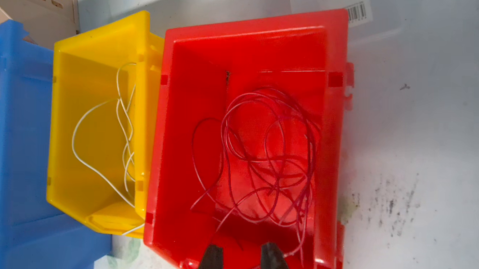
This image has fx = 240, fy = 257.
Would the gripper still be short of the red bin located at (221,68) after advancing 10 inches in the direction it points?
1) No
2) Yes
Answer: 1
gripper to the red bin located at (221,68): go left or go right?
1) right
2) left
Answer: 2
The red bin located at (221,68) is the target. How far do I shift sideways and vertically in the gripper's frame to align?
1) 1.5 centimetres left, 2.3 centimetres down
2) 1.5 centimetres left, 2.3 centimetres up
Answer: 2
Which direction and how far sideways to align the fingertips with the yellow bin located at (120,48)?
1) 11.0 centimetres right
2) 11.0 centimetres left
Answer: 2
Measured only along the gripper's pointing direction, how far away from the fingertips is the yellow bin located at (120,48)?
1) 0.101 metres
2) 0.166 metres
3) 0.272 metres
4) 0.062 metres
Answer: 2
